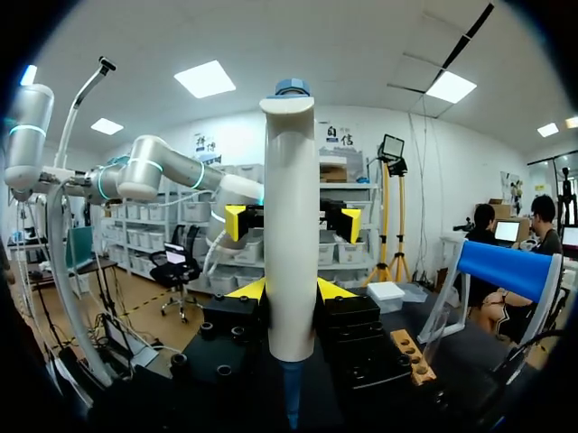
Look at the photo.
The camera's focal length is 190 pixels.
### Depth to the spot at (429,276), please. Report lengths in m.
~2.201 m

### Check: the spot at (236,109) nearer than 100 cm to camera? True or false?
false

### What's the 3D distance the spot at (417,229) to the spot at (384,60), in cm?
~219.1 cm

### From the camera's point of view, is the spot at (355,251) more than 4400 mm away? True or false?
false

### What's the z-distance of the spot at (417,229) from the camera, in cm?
~225.8 cm

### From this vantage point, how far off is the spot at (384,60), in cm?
~134.2 cm

